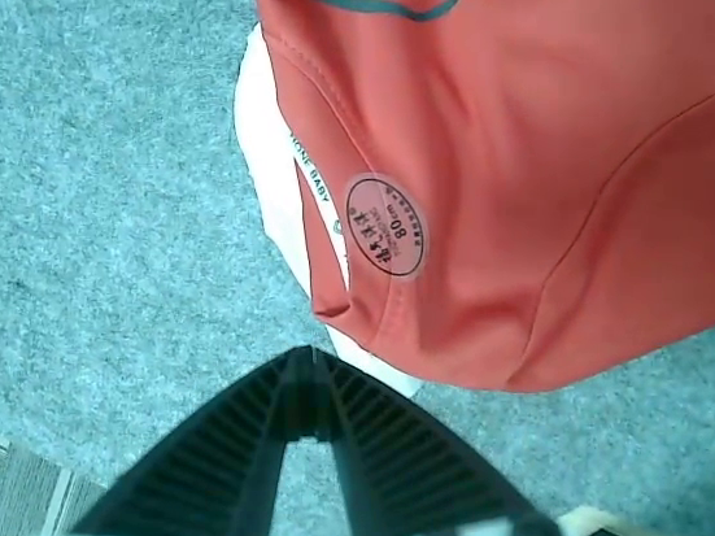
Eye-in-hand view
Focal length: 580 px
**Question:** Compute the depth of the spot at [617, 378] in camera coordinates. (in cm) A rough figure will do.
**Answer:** That's 23 centimetres.

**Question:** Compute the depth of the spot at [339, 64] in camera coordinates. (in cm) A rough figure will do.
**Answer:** That's 19 centimetres.

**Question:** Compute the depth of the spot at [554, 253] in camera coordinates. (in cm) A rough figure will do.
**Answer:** That's 21 centimetres.

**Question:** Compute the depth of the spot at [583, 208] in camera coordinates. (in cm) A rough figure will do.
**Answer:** That's 21 centimetres.

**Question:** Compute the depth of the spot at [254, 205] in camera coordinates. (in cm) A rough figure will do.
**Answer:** That's 25 centimetres.

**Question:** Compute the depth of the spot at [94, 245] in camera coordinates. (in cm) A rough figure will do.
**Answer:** That's 27 centimetres.

